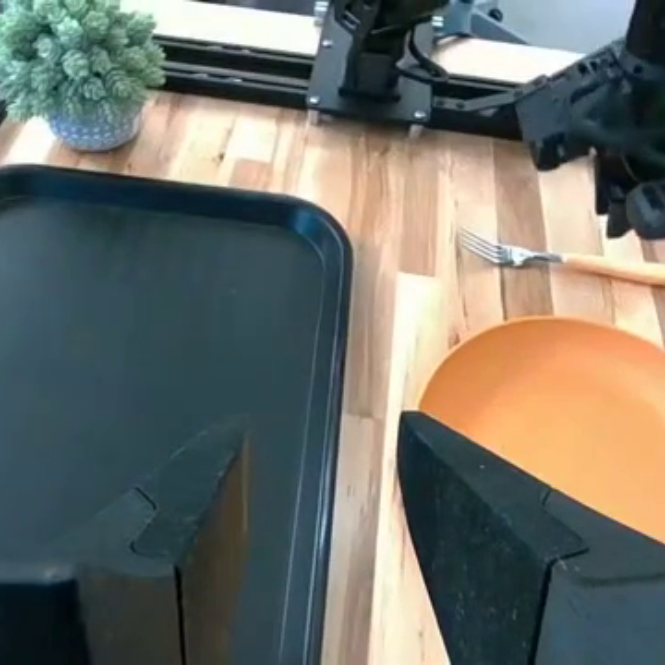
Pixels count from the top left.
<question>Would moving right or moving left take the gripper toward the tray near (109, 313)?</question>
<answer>left</answer>
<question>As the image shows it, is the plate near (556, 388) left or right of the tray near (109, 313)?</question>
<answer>right</answer>
